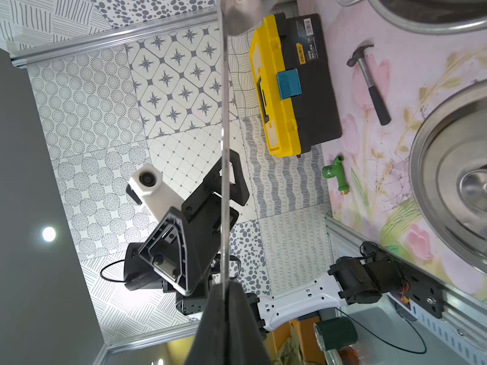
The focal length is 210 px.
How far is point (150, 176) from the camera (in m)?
0.276
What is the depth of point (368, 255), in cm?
56.2
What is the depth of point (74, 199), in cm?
74.5
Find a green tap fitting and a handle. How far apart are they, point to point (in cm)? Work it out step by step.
Green tap fitting: at (331, 171), depth ≈ 64.0 cm
Handle: at (382, 113), depth ≈ 42.8 cm
Gap in the image plane ≈ 10.7 cm
Depth gap = 64.0 - 42.8 = 21.2 cm
Distance = √(gap in the image plane² + depth gap²) = √(10.7² + 21.2²) = 23.7 cm
